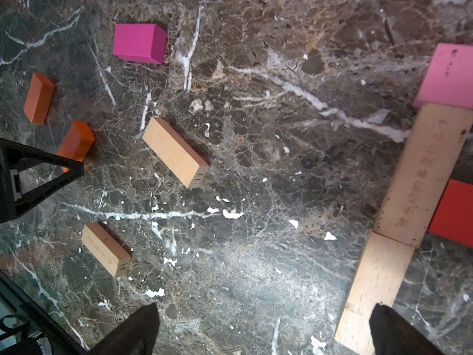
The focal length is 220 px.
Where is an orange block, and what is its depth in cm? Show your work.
Position in the image: (42, 88)
Opposite edges: (32, 121), (45, 76)
Size in pixels = √((45 - 32)² + (121 - 76)²) = 47 px
Real size ≈ 6.5 cm
Distance from the camera = focal length × real size / size in pixels = 220 × 6.5 / 47 = 30.4 cm
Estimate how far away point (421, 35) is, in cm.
13.3
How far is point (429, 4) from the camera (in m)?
0.13
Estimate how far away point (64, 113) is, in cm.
30.7
